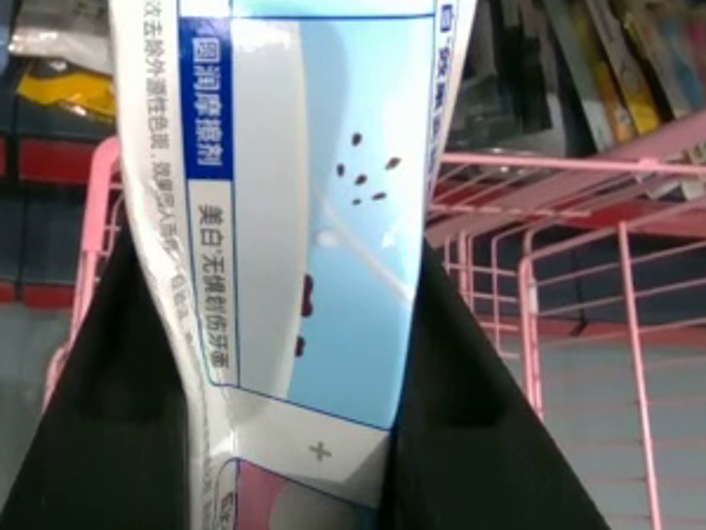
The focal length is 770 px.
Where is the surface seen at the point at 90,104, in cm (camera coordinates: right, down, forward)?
(-22.4, -13.8, 63.3)

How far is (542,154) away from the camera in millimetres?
763

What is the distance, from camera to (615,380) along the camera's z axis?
4.827ft

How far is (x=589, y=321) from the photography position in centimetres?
133.8

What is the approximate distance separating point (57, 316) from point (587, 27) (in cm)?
76.9

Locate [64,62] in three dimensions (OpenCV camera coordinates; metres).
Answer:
(-0.240, -0.171, 0.611)

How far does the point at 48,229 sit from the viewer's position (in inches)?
38.31

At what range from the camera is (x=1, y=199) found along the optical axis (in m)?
0.98

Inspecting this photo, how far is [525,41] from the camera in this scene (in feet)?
2.55

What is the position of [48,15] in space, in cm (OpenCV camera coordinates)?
(-25.1, -20.9, 59.9)

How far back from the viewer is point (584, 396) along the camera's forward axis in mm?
1448

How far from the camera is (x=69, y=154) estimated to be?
2.080 ft

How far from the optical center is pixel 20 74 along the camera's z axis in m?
0.62
